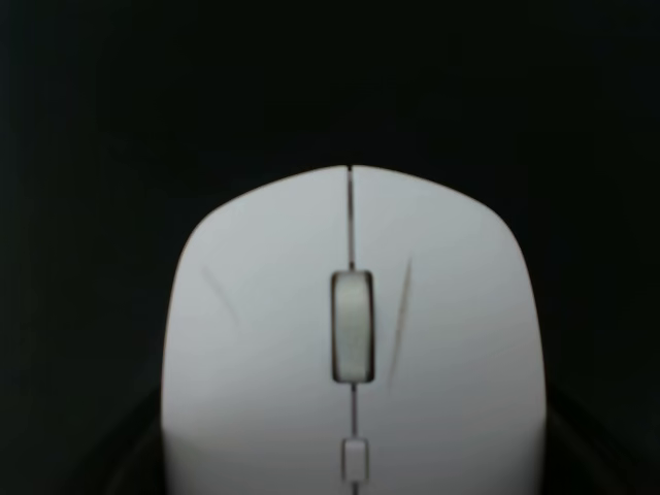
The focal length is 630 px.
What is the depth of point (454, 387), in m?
0.10
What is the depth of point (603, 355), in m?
0.19
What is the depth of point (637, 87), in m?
0.18
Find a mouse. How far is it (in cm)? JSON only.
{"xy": [354, 353], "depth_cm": 9.5}
